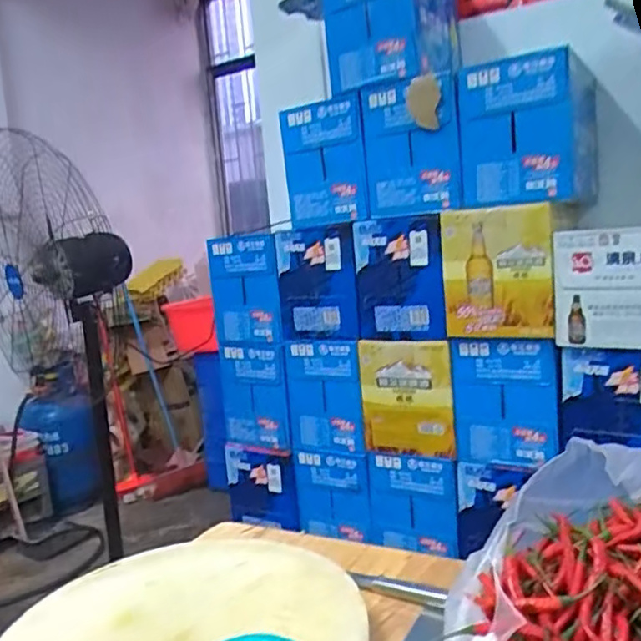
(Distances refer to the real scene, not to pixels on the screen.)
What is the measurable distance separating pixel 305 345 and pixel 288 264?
0.211m

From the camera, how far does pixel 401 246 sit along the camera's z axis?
1.429 m

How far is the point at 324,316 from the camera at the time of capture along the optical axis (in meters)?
1.580

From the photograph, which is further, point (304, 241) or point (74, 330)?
point (74, 330)

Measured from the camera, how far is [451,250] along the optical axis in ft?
4.421

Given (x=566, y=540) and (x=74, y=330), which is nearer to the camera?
(x=566, y=540)

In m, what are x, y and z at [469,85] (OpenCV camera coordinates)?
(0.308, -0.486, 1.307)

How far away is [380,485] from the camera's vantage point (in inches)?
61.60

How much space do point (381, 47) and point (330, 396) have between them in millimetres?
830

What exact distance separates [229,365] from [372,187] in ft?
2.129

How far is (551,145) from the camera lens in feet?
4.113

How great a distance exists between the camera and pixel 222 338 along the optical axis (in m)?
1.752

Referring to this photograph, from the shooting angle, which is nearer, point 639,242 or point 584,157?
point 639,242

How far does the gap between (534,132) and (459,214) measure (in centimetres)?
21.7

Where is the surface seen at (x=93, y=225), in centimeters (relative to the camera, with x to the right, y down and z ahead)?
(-52.6, -22.0, 146.7)

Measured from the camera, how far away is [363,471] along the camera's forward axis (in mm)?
1588

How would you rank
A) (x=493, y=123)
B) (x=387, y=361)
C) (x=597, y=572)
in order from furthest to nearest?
1. (x=387, y=361)
2. (x=493, y=123)
3. (x=597, y=572)

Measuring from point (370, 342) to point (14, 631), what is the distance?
95.4 cm

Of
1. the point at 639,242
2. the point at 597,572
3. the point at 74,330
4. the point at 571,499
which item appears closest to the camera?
the point at 597,572

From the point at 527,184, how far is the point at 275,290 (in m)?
0.699

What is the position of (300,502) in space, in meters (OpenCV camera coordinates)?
(-0.055, 0.486, 1.692)

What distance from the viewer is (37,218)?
4.704ft

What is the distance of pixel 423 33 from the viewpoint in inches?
55.56
